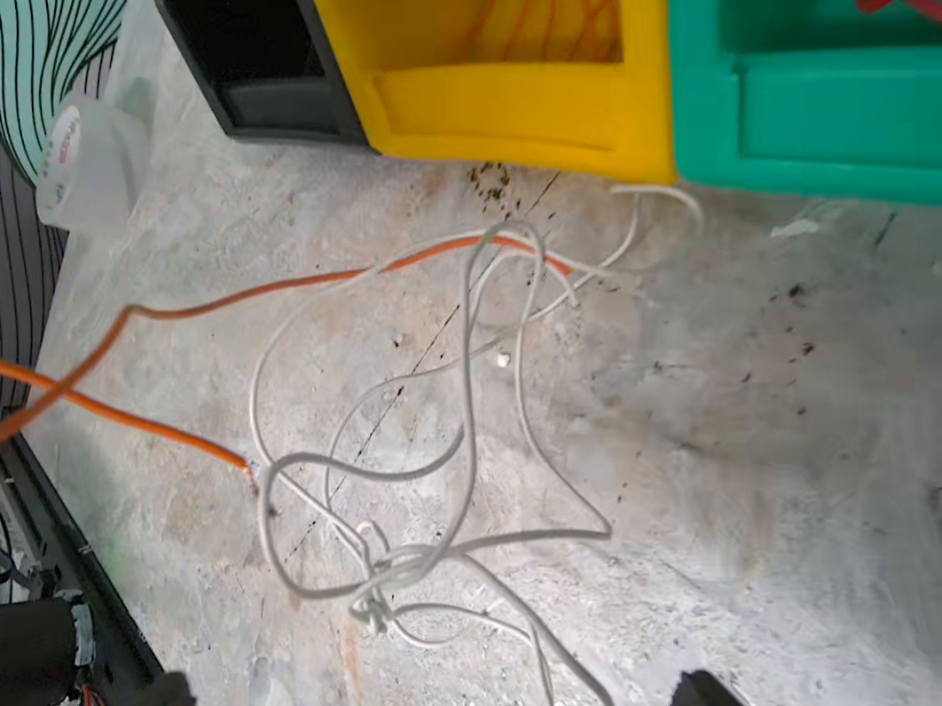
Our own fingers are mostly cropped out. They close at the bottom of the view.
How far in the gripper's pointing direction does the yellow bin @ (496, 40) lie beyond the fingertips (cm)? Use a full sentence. For the fingertips to be even with the yellow bin @ (496, 40), the arm must advance 19.6 centimetres.
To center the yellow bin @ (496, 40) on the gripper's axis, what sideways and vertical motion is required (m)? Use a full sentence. The alignment correction needed for the yellow bin @ (496, 40) in the end effector's frame is 0.029 metres right and 0.088 metres up.
